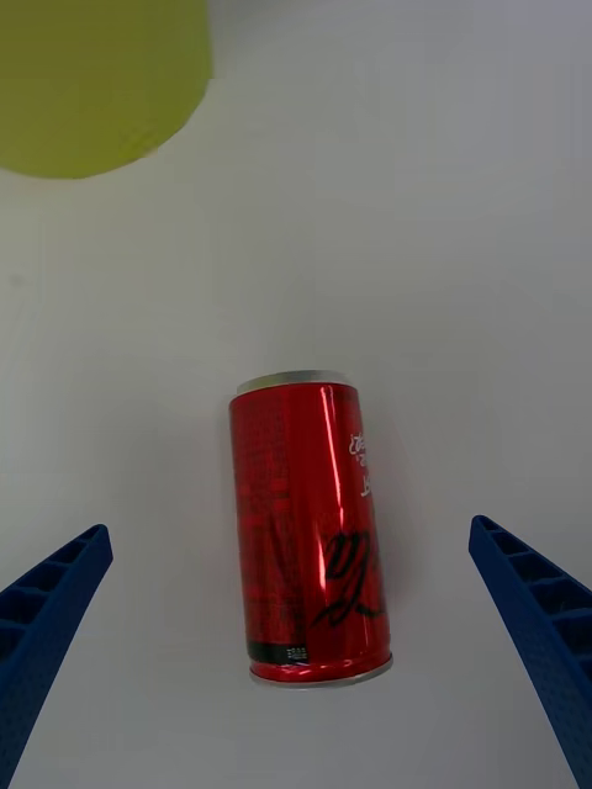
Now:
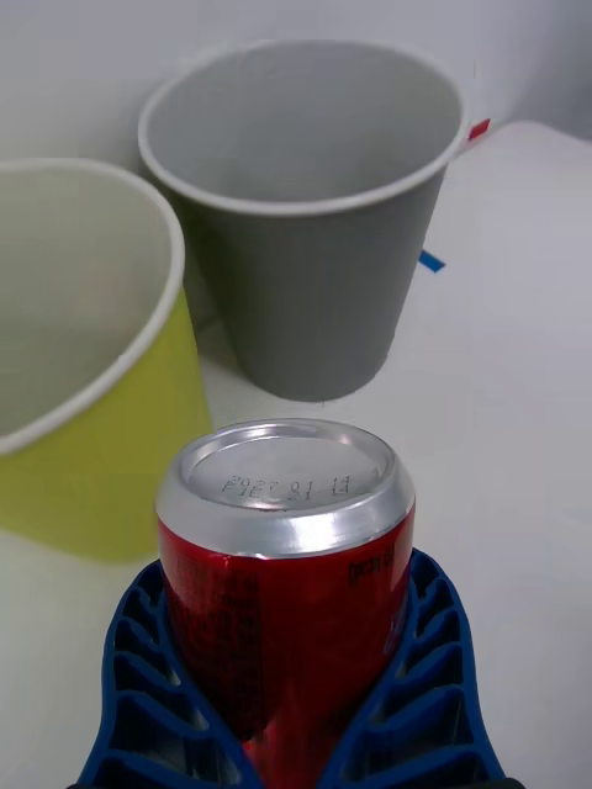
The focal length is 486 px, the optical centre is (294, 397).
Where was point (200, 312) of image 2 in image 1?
out of view
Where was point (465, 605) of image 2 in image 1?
[569, 280]
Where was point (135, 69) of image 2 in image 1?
out of view
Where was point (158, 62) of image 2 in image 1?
out of view
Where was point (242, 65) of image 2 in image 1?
out of view
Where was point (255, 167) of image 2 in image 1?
out of view
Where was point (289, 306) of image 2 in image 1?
out of view
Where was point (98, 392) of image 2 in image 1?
out of view
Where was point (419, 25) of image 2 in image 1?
out of view
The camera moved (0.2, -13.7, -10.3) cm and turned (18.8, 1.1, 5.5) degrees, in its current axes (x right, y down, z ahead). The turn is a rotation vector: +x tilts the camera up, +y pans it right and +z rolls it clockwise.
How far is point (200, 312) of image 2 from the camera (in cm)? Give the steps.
In image 1: out of view, so can't triangulate
Depth by eye ≈ 48.2 cm
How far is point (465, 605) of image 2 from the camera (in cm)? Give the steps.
In image 1: (569, 280)
Lens distortion: small
Corrected for the turn = (569, 280) rotated by (-18.8, -1.1, -5.5) degrees = (544, 418)
Disparity in y = 418 − 605 = -187 px
Pixels from centre = 418 − 397 = 21 px
Depth = (focal length × move down − pixels from centre × move ahead) ÷ disparity = (486 × (-13.7) − 21 × (-10.3)) ÷ (-187) = (-6658.2 − (-216.3)) ÷ (-187) = -6441.9 ÷ (-187) = 34.4 cm
